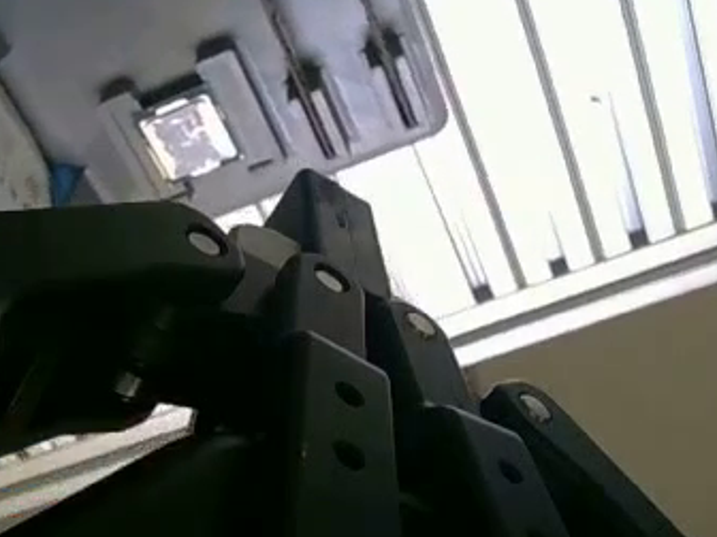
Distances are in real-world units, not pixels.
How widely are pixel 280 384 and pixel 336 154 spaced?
0.269 m

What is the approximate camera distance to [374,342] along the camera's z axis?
0.399 ft

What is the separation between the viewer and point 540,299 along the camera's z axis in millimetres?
436

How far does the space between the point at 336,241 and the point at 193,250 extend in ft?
0.117

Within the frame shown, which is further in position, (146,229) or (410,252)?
(410,252)

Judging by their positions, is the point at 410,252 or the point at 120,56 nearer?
the point at 120,56

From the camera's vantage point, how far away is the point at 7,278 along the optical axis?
0.279 feet

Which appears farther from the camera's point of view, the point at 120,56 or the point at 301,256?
the point at 120,56

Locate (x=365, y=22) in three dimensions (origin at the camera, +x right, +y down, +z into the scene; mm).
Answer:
(3, -100, 341)

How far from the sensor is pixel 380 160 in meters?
0.389

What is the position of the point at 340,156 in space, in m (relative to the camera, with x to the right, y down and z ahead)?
(-0.008, -0.048, 0.360)

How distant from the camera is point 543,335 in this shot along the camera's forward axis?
0.445 meters

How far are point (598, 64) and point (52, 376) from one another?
323mm

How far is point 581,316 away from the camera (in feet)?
1.440

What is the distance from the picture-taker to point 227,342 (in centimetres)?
10.9

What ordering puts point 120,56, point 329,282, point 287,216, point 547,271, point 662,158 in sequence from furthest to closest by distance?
point 547,271 > point 662,158 > point 120,56 > point 287,216 > point 329,282

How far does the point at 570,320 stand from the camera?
44.0cm

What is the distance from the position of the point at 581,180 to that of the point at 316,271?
0.305m

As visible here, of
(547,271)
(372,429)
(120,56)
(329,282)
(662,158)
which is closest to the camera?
(372,429)

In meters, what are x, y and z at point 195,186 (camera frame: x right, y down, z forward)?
(-0.074, -0.037, 0.375)

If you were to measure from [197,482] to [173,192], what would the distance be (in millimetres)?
304

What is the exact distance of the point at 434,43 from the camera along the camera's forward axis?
358 millimetres

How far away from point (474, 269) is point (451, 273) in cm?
1.2
